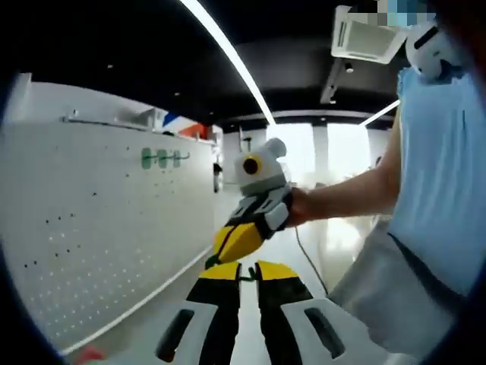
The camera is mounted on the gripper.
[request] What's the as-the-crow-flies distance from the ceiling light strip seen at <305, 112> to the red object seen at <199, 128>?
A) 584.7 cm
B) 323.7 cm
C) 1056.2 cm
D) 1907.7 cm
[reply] B
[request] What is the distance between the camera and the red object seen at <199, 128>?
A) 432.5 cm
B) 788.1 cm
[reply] A
